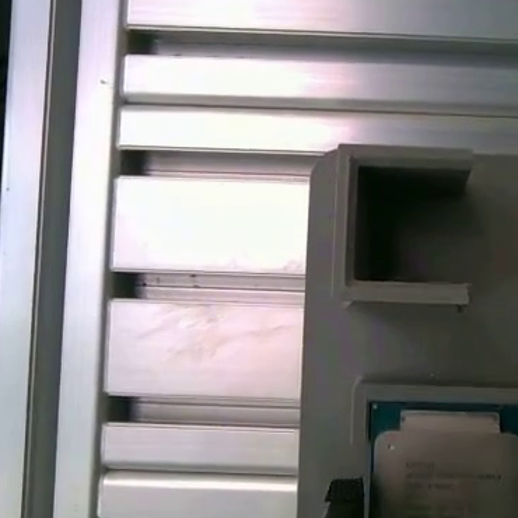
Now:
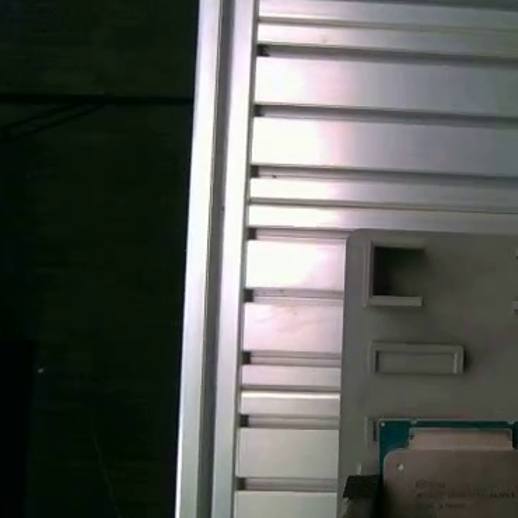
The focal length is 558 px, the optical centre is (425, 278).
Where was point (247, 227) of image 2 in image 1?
[118, 150]
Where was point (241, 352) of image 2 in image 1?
[105, 396]
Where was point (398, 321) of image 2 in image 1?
[416, 336]
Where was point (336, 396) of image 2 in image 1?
[289, 482]
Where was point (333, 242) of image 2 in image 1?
[292, 180]
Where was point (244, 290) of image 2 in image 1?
[112, 274]
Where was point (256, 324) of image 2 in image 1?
[136, 340]
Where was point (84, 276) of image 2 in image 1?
hidden
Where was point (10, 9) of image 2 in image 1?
out of view
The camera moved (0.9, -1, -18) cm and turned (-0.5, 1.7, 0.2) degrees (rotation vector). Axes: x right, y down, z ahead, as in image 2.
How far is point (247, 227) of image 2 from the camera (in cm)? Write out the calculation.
Match in image 1: (118, 150)
Lens distortion: small
Without the rotation = (118, 150) rotated by (0.5, -1.7, -0.2) degrees = (95, 144)
Shift in x = 95 - 247 = -152 px
Pixels from centre = 95 - 425 = -330 px
Depth = (focal length * move right - pixels from centre * move ahead) / shift = (558 * 0.9 - (-330) * (-18)) / (-152) = (502.2 - 5940) / (-152) = -5437.8 / (-152) = 35.8 cm
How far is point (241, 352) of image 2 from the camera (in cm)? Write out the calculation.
Match in image 1: (105, 396)
Lens distortion: small
Without the rotation = (105, 396) rotated by (0.5, -1.7, -0.2) degrees = (84, 394)
Shift in x = 84 - 241 = -157 px
Pixels from centre = 84 - 425 = -341 px
Depth = (focal length * move right - pixels from centre * move ahead) / shift = (558 * 0.9 - (-341) * (-18)) / (-157) = (502.2 - 6138) / (-157) = -5635.8 / (-157) = 35.9 cm
